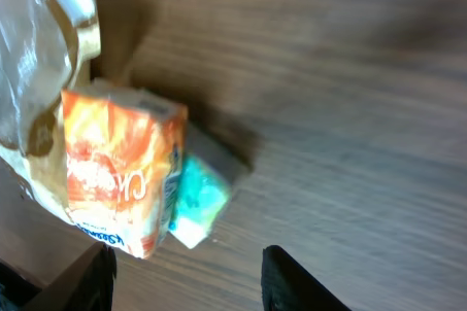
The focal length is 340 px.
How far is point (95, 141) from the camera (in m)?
0.144
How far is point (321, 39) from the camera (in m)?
0.129
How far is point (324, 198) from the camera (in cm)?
15.6
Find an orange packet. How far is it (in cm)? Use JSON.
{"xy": [124, 125], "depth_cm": 13.8}
